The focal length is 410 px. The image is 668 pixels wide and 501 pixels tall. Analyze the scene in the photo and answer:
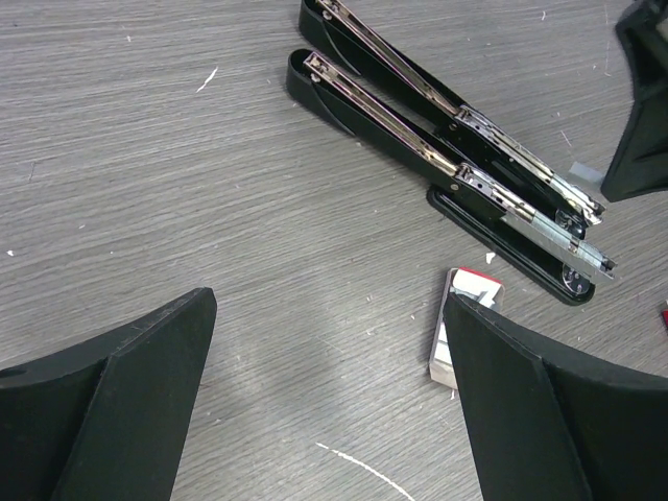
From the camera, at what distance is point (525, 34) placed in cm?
38.9

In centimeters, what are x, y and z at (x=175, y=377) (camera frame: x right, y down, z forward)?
(-4.4, 3.5, 11.3)

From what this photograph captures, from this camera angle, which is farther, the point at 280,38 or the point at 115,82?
the point at 280,38

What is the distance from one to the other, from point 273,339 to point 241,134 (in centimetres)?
13.8

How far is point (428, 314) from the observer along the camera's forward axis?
0.929 feet

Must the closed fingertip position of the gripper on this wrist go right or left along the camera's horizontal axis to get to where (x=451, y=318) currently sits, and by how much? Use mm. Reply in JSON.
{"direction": "right", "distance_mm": 42}

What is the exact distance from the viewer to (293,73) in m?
0.272

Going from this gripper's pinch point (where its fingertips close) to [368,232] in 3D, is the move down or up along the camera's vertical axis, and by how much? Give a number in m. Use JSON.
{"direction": "up", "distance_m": 0.031}

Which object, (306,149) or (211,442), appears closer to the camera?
(211,442)

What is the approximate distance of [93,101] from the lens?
251 mm

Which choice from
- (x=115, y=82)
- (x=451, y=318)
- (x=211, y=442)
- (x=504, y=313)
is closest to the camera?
(x=451, y=318)

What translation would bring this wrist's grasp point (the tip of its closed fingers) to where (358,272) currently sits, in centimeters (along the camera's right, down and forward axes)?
(1.8, -0.3, 12.6)

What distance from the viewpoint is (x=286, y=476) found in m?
0.231

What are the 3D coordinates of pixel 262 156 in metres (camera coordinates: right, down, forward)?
(-0.048, -0.065, 0.276)

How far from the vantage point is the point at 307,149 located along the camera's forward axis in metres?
0.287

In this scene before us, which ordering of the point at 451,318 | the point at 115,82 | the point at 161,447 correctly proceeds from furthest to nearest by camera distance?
the point at 115,82 → the point at 451,318 → the point at 161,447

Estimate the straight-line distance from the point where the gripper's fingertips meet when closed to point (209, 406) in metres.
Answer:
0.125

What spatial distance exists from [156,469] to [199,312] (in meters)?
0.047

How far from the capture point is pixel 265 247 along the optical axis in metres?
0.261

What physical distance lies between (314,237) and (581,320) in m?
0.225

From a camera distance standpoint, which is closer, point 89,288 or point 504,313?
point 89,288

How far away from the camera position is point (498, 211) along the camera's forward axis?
29.0 cm

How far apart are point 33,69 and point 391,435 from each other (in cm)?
31.4

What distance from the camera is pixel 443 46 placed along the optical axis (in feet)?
1.157

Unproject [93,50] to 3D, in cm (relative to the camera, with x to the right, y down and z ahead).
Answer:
(-15.4, -12.9, 25.9)

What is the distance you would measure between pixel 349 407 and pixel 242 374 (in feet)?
0.225

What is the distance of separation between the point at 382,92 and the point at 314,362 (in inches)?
8.23
